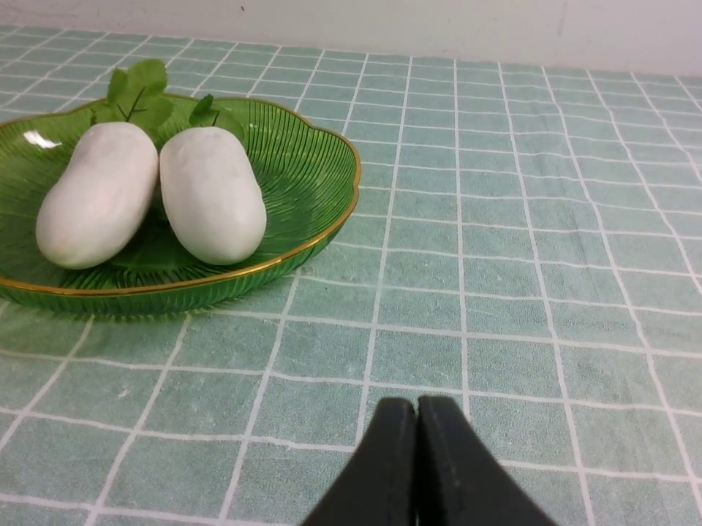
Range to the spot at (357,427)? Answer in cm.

roughly 30.2 centimeters

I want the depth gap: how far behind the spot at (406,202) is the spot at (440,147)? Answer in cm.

roughly 8.0 centimeters

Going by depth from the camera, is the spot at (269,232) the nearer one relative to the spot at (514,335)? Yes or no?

no

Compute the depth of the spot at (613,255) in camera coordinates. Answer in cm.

roughly 42.4 centimeters

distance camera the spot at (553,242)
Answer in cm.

roughly 43.5 centimeters

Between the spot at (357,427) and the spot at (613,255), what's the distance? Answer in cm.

roughly 22.3 centimeters

